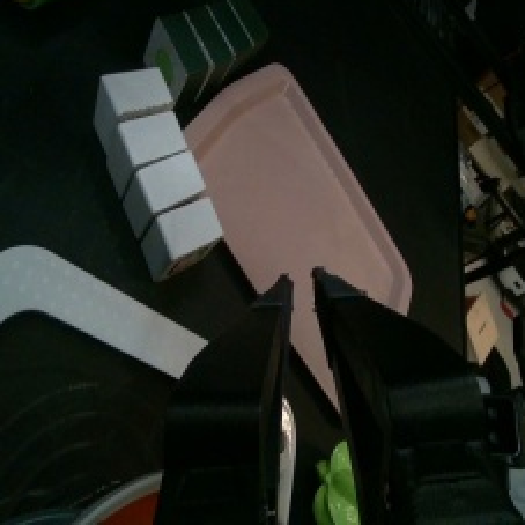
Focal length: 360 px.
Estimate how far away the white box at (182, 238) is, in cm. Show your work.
True size ~ 4.6 cm
Edge pixels: (143, 254), (218, 224)
Size in pixels = sqrt((218 - 143)**2 + (254 - 224)**2) = 81 px
Distance = focal length * true size / size in pixels = 360 * 4.6 / 81 = 20.4 cm
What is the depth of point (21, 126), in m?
0.194
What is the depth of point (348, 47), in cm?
40.6
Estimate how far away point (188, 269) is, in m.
0.230
